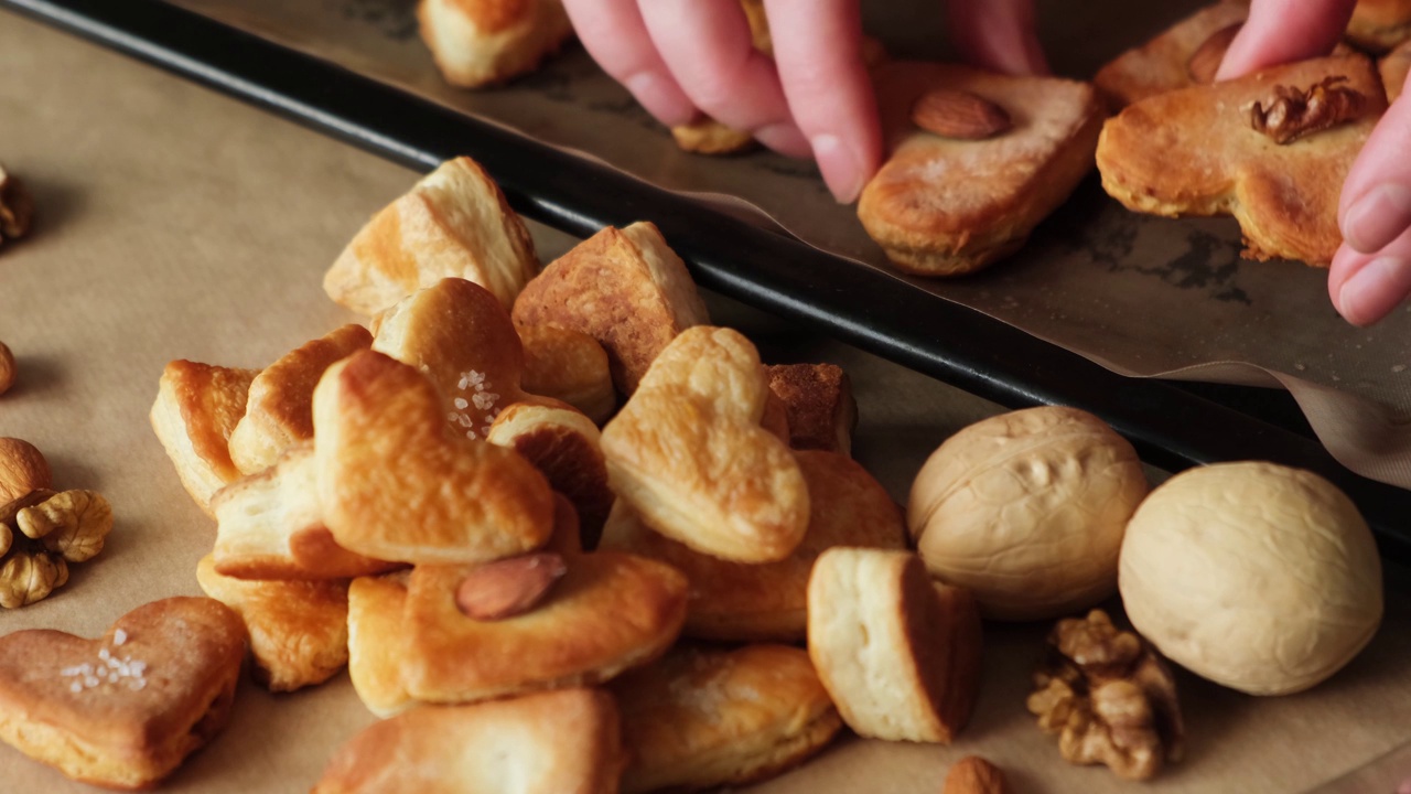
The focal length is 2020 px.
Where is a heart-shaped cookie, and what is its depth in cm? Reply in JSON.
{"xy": [1245, 157], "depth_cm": 41.9}
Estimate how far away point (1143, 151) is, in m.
0.424
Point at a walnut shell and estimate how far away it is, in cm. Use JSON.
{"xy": [1253, 577], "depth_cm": 31.6}
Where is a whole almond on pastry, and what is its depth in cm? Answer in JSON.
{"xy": [508, 586], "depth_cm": 31.1}
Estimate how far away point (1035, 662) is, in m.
0.343
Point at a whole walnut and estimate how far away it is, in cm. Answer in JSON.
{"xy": [1029, 512], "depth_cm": 33.4}
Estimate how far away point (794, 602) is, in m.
0.332
